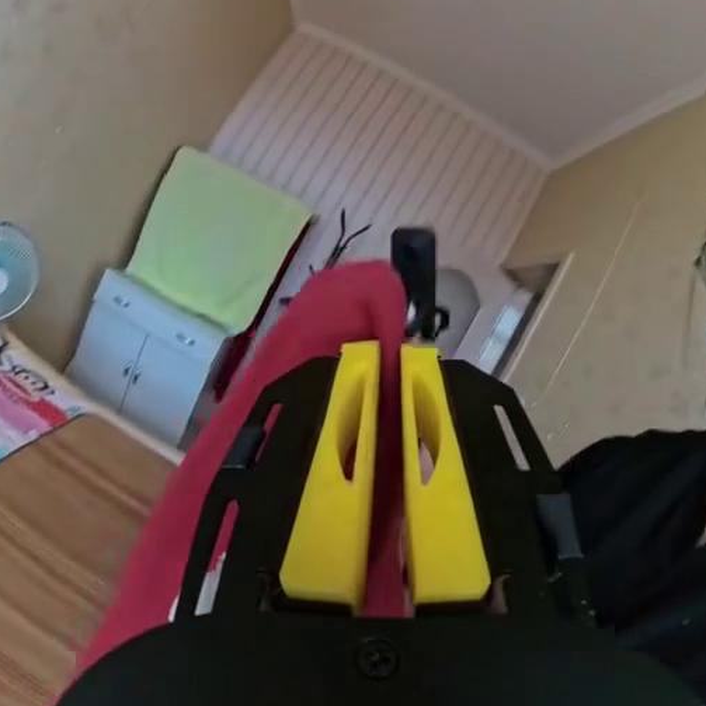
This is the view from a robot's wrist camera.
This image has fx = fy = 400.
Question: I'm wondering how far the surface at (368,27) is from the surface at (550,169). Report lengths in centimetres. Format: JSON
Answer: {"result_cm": 187}

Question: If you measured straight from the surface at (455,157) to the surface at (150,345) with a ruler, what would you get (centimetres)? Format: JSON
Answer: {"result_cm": 256}

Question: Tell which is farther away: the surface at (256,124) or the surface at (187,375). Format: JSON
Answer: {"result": "surface at (256,124)"}

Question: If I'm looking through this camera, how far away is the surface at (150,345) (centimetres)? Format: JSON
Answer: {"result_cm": 223}

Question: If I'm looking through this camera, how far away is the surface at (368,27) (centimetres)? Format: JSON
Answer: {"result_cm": 232}

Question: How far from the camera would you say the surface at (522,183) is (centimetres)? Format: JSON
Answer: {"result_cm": 288}

